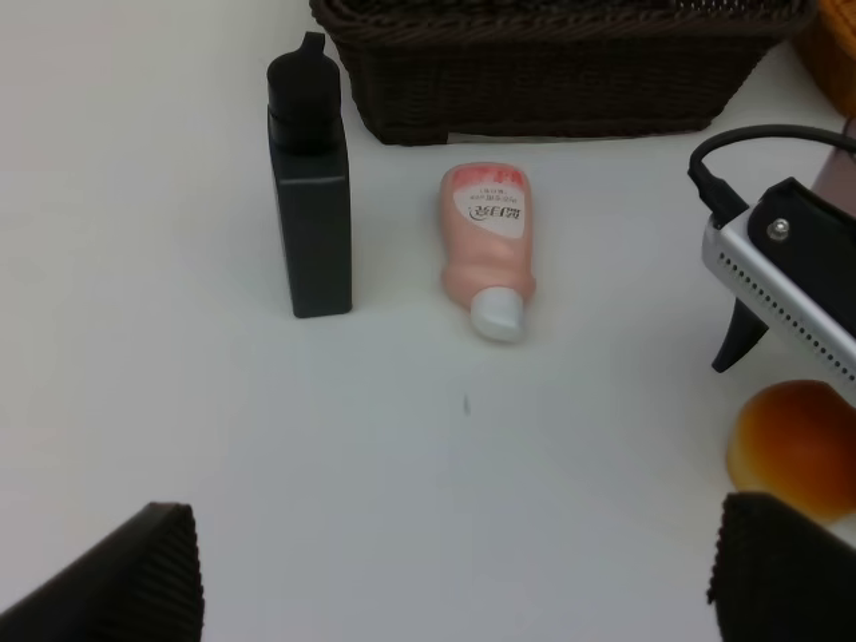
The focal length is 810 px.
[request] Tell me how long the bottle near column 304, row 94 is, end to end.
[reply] ~14.0 cm.
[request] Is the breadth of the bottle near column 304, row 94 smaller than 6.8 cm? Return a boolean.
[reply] True
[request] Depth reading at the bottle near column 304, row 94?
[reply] ~35.2 cm.
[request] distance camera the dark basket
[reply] ~47.1 cm.
